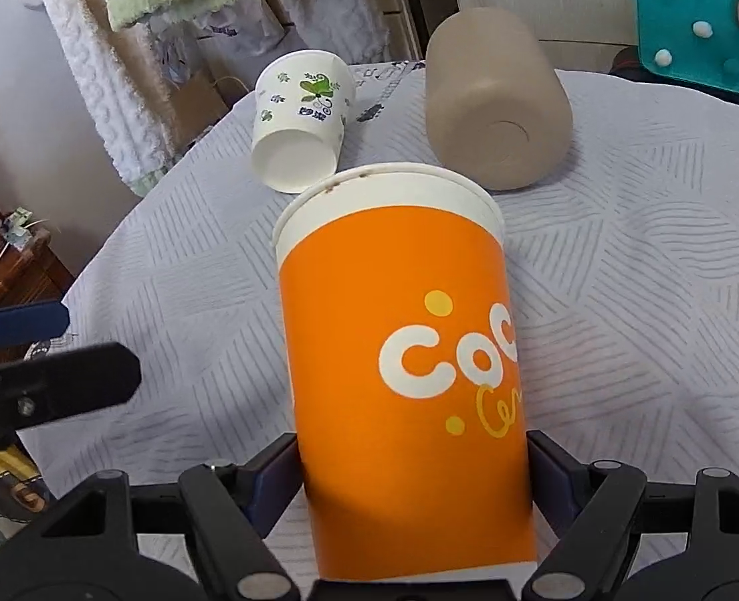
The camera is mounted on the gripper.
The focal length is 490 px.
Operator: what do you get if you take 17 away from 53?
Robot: 36
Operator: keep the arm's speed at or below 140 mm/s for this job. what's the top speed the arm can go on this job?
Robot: 140 mm/s
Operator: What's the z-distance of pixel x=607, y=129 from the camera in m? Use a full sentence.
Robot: The estimated depth of pixel x=607, y=129 from the camera is 0.273 meters.
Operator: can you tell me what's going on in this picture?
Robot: a black gripper is around an orange and white paper cup, with a small white printed cup and a beige cup-like item lying behind it on a pale patterned cloth.
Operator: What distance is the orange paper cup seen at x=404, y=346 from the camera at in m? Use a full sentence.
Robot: The distance between the lens and the orange paper cup seen at x=404, y=346 is 0.117 meters.
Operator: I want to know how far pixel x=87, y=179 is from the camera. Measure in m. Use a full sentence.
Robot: Relative to the camera, pixel x=87, y=179 sits at a depth of 1.265 meters.
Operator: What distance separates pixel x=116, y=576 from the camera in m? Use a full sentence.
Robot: Relative to the camera, pixel x=116, y=576 sits at a depth of 0.053 meters.
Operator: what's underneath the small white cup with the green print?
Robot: a pale cloth with a line pattern
